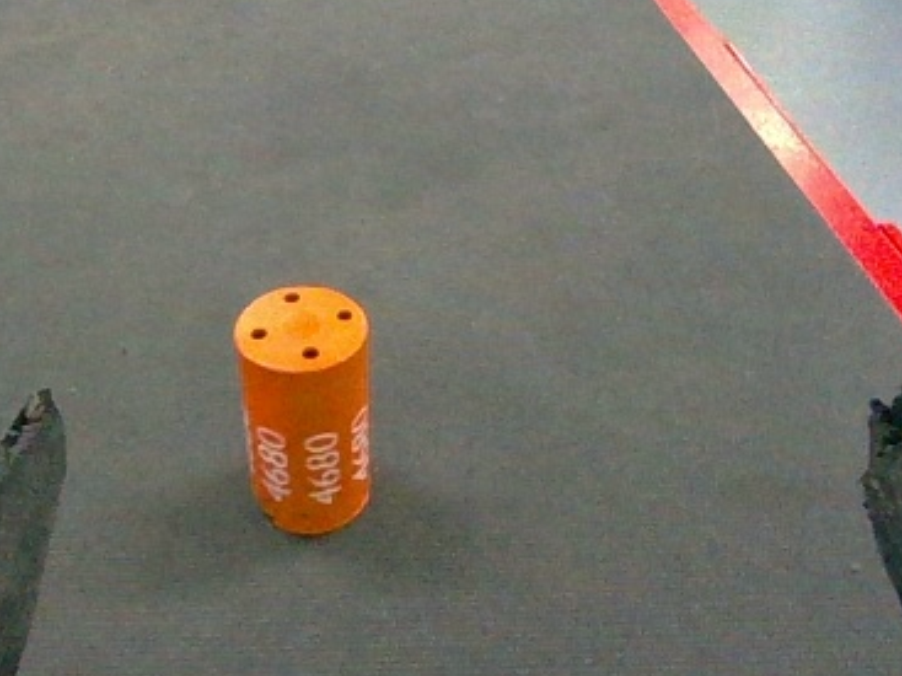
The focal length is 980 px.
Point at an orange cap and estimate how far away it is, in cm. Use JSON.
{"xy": [301, 409], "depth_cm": 31.3}
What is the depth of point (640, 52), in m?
0.739
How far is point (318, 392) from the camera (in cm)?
31.1
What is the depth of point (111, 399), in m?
0.409
